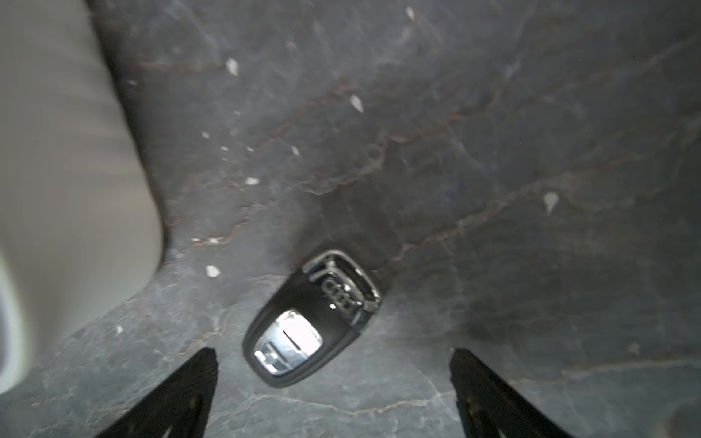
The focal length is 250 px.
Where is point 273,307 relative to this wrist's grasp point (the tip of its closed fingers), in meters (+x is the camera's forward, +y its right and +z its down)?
(0.019, -0.030, -0.013)

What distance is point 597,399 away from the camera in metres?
0.097

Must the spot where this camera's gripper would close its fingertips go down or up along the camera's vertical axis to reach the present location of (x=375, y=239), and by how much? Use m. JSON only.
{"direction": "up", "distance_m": 0.042}

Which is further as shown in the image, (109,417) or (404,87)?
(109,417)

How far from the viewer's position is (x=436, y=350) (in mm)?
111

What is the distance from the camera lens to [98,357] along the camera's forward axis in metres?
0.182

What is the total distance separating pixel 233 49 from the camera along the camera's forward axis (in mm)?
106

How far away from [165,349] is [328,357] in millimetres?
120

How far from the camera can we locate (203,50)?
0.110m

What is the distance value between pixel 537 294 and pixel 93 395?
307 mm

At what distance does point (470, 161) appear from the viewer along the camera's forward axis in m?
0.092

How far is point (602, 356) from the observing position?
0.094 meters

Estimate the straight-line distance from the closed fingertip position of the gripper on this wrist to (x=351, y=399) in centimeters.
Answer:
5.2

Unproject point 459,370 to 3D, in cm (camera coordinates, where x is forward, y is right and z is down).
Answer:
(9.0, 4.5, 5.2)

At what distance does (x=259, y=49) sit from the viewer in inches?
4.07

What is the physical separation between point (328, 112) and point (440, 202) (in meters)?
0.057

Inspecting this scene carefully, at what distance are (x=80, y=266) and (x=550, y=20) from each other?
7.25 inches

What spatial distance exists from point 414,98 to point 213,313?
0.480ft

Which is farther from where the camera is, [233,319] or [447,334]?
[233,319]

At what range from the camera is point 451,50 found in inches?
3.38

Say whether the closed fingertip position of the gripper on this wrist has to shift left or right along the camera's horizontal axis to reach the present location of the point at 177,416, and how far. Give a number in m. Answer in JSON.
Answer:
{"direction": "left", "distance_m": 0.047}

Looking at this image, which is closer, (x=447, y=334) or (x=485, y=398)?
(x=485, y=398)

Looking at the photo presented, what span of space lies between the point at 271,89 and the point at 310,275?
0.076m

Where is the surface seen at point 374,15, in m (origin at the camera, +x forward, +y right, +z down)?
(0.090, 0.014, -0.069)

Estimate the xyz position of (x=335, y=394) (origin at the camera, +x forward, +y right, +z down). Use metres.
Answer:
(0.132, -0.001, 0.088)

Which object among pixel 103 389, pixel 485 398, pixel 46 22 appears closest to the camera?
pixel 485 398

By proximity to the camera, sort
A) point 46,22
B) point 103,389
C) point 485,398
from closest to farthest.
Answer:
point 485,398 → point 46,22 → point 103,389
